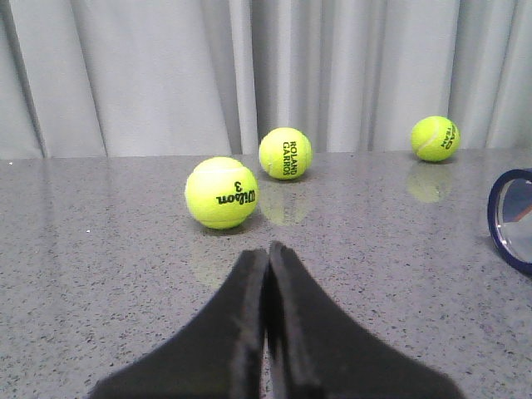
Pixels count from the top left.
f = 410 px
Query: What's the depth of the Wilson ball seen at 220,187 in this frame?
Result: Approximately 36.2 centimeters.
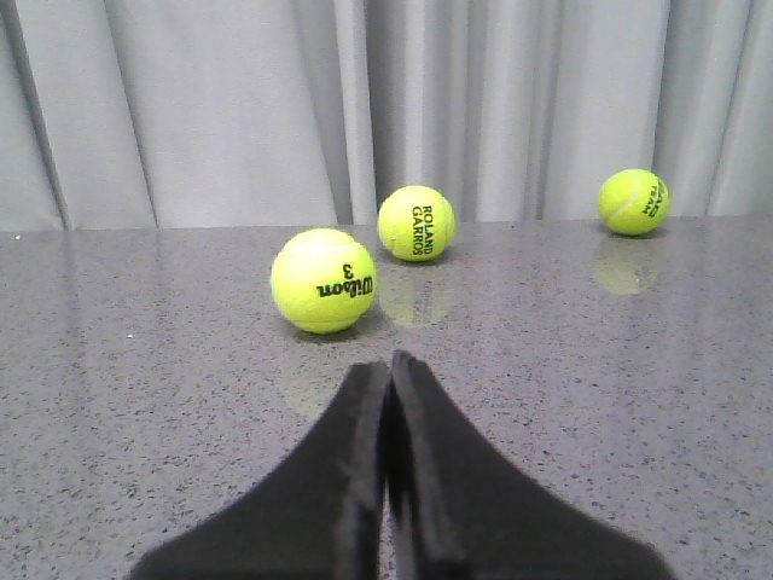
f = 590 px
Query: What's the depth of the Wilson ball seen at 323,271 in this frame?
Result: Approximately 36.3 centimeters.
